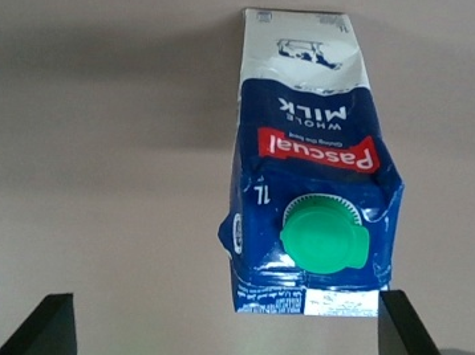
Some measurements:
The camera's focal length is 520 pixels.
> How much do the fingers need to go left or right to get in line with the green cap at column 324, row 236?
Right by 3.6 cm
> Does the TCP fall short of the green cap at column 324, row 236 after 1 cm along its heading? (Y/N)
Y
